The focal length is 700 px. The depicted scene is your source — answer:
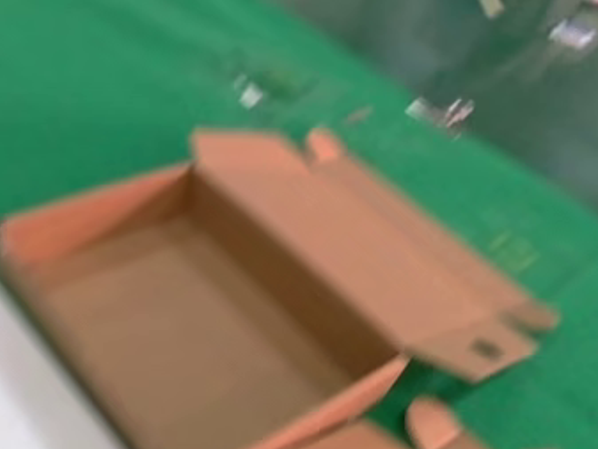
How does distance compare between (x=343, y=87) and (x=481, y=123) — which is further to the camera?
(x=481, y=123)

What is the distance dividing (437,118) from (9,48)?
506 millimetres

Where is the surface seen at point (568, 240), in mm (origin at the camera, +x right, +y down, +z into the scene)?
(272, 18, 747)

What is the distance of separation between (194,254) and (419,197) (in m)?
0.269

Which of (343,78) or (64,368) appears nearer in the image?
(64,368)

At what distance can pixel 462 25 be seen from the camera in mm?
3300

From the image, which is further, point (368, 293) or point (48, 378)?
point (368, 293)

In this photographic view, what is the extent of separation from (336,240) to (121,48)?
39.3 cm

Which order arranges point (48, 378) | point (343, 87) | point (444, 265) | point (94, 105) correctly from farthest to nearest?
point (343, 87)
point (94, 105)
point (444, 265)
point (48, 378)

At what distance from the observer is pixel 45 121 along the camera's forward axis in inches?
26.07

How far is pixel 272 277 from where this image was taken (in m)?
0.555

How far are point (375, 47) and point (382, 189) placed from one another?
227.8 centimetres

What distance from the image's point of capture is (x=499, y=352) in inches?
21.39

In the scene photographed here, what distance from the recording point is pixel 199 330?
513 millimetres

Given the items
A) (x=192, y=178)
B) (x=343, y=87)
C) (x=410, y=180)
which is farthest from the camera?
(x=343, y=87)

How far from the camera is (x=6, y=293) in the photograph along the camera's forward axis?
0.481 meters

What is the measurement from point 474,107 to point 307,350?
2.336 metres

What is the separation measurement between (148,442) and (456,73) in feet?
8.874

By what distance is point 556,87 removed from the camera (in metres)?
3.025

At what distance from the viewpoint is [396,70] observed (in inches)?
109.66

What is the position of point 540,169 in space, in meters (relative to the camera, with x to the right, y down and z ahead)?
(0.808, -0.181, 2.488)

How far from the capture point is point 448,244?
684 millimetres

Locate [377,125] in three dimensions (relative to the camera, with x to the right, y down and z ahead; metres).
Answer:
(0.088, -0.113, 0.832)
